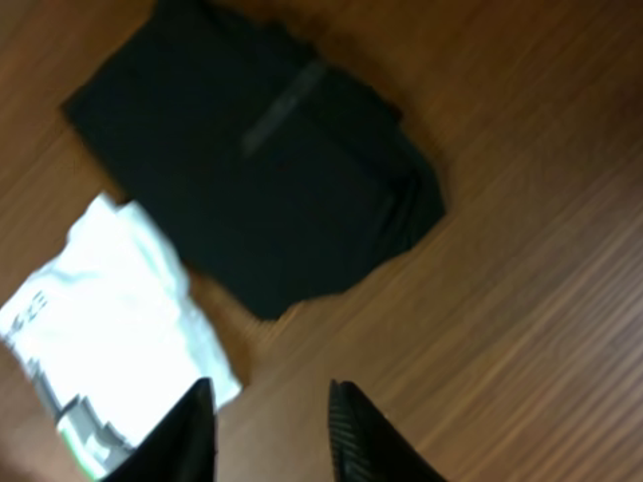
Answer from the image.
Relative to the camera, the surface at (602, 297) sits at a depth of 0.294 metres.
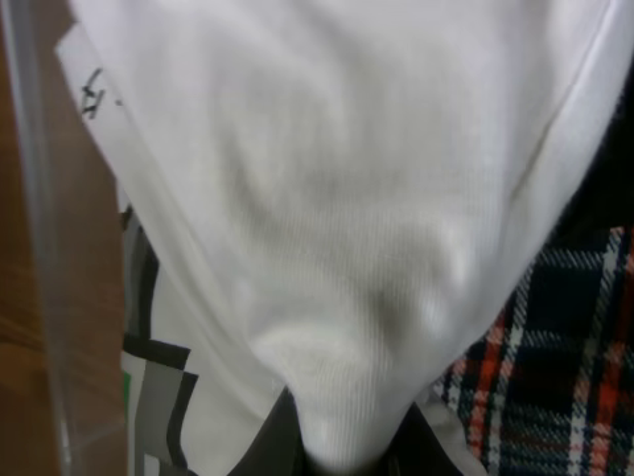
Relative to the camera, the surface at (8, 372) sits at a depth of 0.518 metres.
